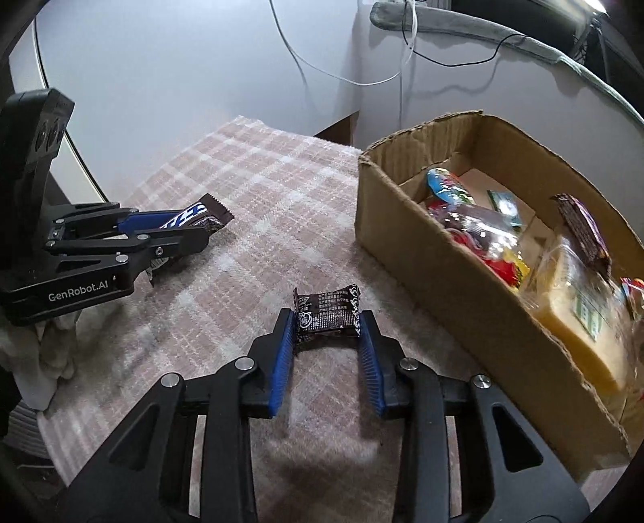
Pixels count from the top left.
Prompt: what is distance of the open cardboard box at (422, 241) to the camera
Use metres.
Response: Roughly 0.098 m

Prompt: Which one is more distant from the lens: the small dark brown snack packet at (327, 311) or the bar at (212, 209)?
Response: The bar

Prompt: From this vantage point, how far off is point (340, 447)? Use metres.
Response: Roughly 0.096 m

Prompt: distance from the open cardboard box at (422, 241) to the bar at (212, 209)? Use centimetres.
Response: Roughly 14.0 cm

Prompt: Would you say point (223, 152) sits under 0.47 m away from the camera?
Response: Yes

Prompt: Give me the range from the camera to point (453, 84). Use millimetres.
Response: Roughly 390 mm

